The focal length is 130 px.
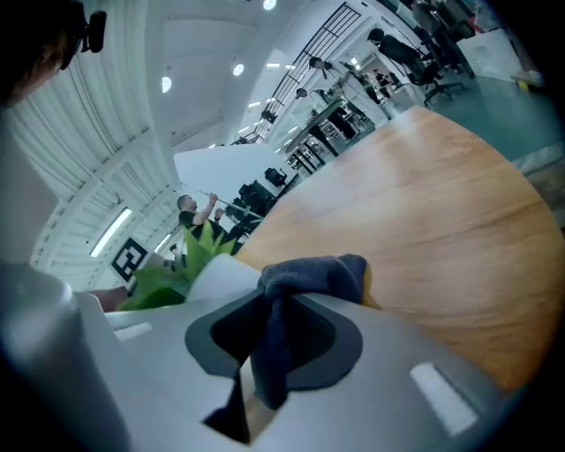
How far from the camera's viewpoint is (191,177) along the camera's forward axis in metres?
3.169

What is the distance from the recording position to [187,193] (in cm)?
295.6

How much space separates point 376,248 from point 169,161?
3.098 metres

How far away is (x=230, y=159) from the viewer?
13.551 feet

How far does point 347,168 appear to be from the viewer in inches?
15.78

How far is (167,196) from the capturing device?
282.3cm

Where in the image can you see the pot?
(219, 275)

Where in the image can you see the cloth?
(309, 274)

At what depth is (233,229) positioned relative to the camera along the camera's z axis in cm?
179.7

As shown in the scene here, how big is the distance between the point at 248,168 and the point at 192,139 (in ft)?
14.283

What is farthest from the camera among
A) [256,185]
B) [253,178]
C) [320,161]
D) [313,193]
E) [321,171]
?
[253,178]

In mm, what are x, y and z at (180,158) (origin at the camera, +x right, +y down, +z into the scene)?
(-2903, -1889, 3171)

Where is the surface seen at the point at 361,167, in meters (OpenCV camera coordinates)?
(0.228, -0.154, 0.321)

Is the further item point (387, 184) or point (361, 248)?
point (387, 184)

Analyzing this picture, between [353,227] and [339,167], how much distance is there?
37.4 centimetres

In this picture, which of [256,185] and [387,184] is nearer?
[387,184]

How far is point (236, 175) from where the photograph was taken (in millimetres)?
4039

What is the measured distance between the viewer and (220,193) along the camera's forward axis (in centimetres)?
353.5

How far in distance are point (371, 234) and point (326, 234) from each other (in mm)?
93
